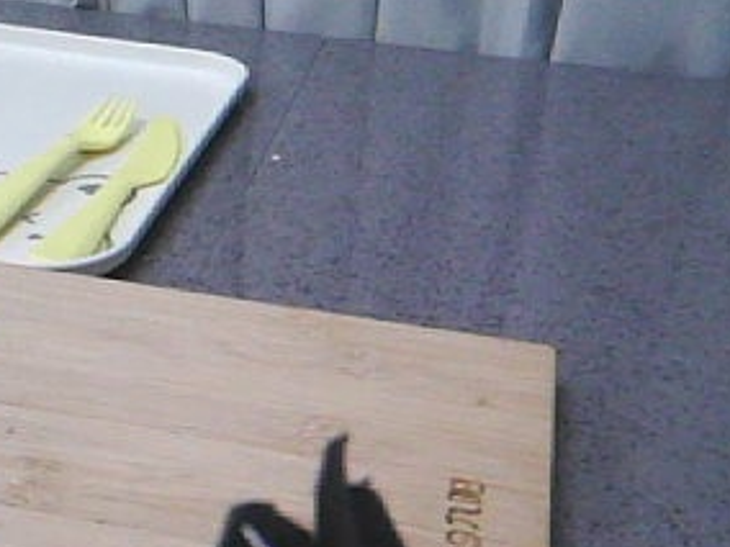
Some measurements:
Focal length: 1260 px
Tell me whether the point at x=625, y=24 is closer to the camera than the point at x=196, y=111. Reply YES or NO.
NO
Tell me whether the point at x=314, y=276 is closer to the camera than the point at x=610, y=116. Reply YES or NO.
YES
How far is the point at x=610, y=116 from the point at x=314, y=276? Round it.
27 centimeters
